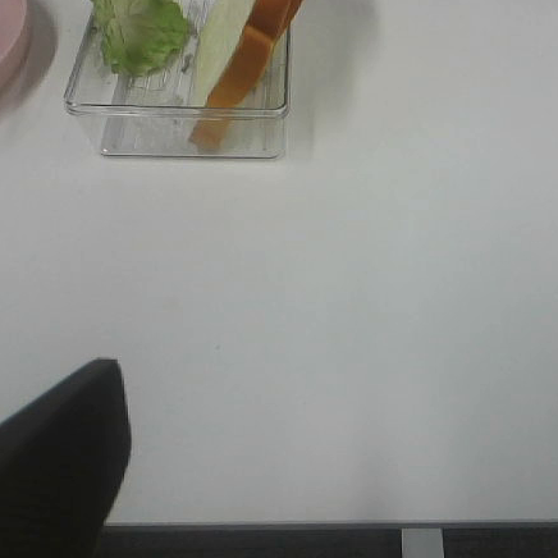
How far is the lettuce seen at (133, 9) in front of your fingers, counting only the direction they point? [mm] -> Approximately 380 millimeters
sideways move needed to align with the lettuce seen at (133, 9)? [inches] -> 6 inches to the left
